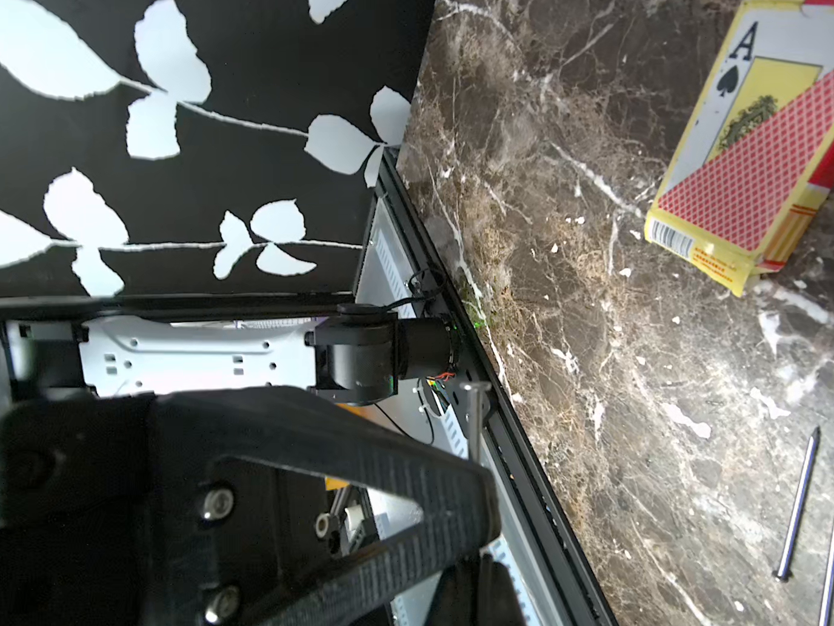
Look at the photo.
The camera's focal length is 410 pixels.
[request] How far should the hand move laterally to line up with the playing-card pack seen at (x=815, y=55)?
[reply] right 137 millimeters
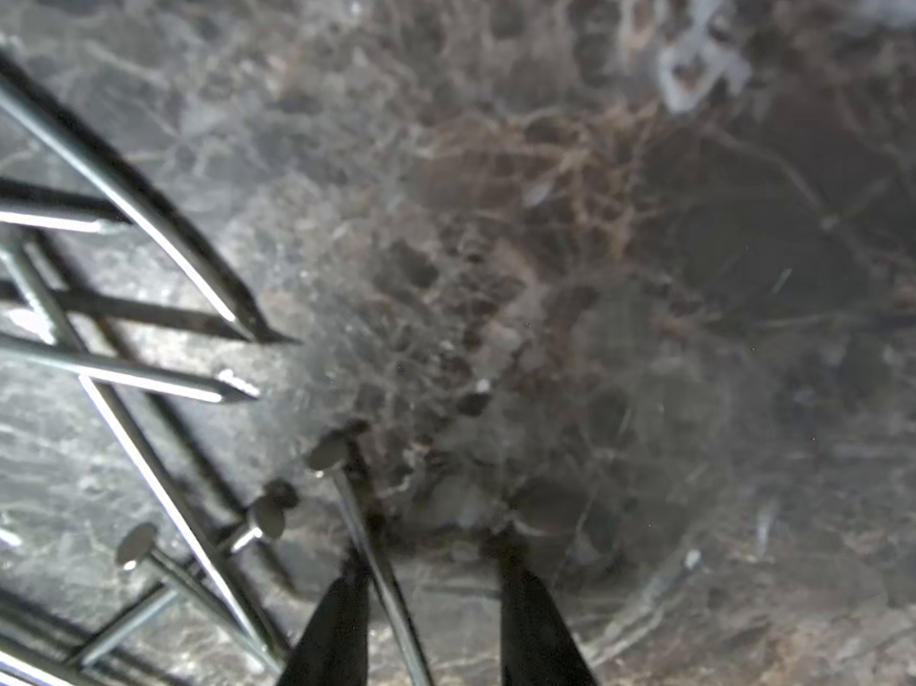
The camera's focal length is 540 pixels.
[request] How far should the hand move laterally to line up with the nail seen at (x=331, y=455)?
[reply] left 16 millimeters
